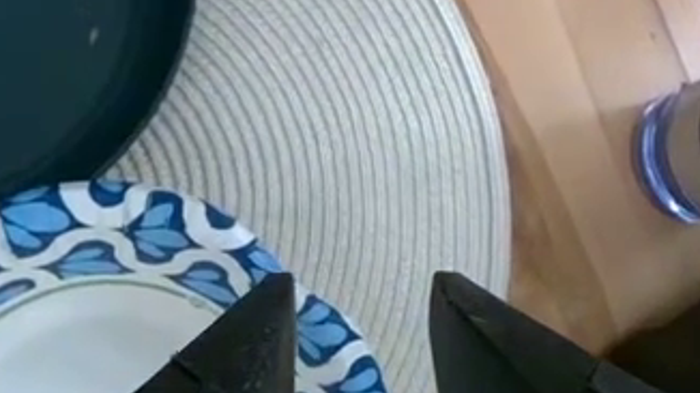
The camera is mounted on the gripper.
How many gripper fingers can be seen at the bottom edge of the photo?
Two gripper fingers can be seen.

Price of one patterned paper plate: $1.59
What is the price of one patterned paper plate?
$1.59

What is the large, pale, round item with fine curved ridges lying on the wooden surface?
It is a round placemat.

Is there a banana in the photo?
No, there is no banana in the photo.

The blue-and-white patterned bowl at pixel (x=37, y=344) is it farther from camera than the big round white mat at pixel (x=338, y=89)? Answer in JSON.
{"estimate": false}

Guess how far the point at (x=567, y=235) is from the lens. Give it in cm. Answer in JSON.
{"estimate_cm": 30.4}

